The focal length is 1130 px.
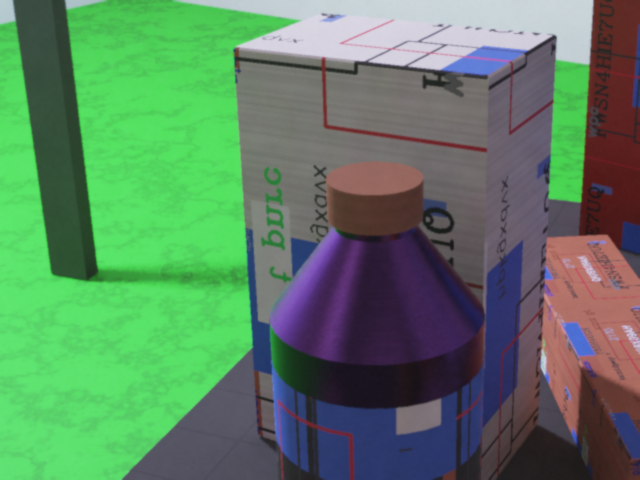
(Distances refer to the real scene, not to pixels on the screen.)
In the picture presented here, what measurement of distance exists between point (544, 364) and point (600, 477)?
9.5 cm

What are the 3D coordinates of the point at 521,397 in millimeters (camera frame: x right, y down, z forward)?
(83, 65, 469)

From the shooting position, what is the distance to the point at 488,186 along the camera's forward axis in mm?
394

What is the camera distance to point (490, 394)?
0.435 m

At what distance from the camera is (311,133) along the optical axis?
422 mm

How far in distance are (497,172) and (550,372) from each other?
0.154m

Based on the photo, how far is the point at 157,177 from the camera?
8.650 feet

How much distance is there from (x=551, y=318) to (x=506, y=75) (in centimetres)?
15.9

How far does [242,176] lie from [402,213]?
12.1cm

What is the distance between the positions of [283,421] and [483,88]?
129mm

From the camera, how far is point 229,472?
0.470 meters

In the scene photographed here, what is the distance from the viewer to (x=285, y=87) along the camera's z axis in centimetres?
42.0

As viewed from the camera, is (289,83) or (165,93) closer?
(289,83)

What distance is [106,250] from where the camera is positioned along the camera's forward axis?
225.3 cm

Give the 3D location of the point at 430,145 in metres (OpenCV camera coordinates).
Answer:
(0.039, -0.033, 0.398)

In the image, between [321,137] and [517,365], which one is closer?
[321,137]

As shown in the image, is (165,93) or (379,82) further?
(165,93)

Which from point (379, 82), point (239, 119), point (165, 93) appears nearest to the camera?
point (379, 82)

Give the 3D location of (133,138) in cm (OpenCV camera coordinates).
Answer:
(-48.0, -26.1, 291.5)

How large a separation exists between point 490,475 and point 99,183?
2.247 meters

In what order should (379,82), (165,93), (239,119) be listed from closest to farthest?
(379,82) → (239,119) → (165,93)

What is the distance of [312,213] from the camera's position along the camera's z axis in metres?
0.435

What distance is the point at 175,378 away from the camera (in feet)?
5.836
